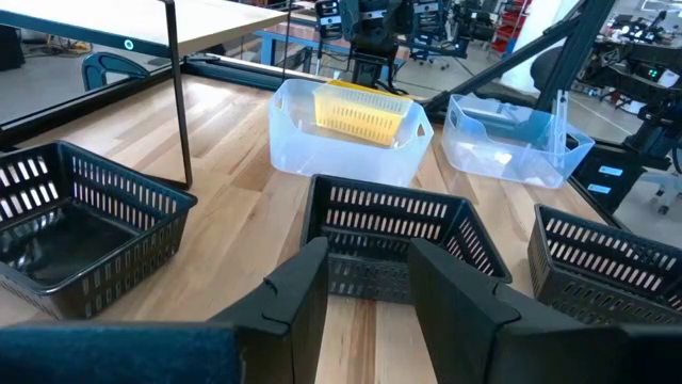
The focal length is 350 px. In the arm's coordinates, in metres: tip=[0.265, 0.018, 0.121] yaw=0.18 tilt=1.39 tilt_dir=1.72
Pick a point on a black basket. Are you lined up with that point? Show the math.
Black basket: at (93, 219)
Where the gripper would land if lowered vertically: below the picture
Offset right in the picture ≈ -0.211 m
Offset up in the picture ≈ 0.162 m
Picture right, in the arm's axes = (cos(yaw), sin(yaw)) = (cos(0.18), sin(0.18)) = (0.984, 0.179)
Picture up, in the arm's axes = (-sin(yaw), cos(yaw)) = (-0.179, 0.984)
Move = offset right × picture right + offset up × picture up = -0.211 × (0.984, 0.179) + 0.162 × (-0.179, 0.984) = (-0.237, 0.122) m
New position = tip + move = (0.265, 0.018) + (-0.237, 0.122) = (0.028, 0.140) m
Length of the move = √((-0.237)² + 0.122²) = 0.267 m
Lined up (within 0.02 m)? 0.267 ≥ 0.02, so no
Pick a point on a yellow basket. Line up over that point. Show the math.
Yellow basket: at (360, 111)
Where the gripper would land if lowered vertically: below the picture
Offset right in the picture ≈ 0.028 m
Offset up in the picture ≈ 0.437 m
Picture right, in the arm's axes = (cos(yaw), sin(yaw)) = (cos(0.18), sin(0.18)) = (0.984, 0.179)
Picture up, in the arm's axes = (-sin(yaw), cos(yaw)) = (-0.179, 0.984)
Move = offset right × picture right + offset up × picture up = 0.028 × (0.984, 0.179) + 0.437 × (-0.179, 0.984) = (-0.051, 0.435) m
New position = tip + move = (0.265, 0.018) + (-0.051, 0.435) = (0.214, 0.453) m
Length of the move = √((-0.051)² + 0.435²) = 0.438 m
Already lined up (within 0.02 m)? 0.438 ≥ 0.02, so no
